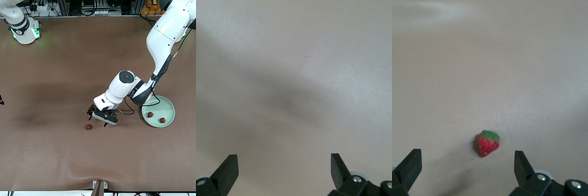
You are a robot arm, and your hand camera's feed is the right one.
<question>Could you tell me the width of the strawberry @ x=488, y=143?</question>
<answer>3.0 cm wide.</answer>
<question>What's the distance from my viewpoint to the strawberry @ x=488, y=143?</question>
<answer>Maybe 21.5 cm.</answer>
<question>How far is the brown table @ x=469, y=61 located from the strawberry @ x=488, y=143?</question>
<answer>Roughly 14.9 cm in a straight line.</answer>
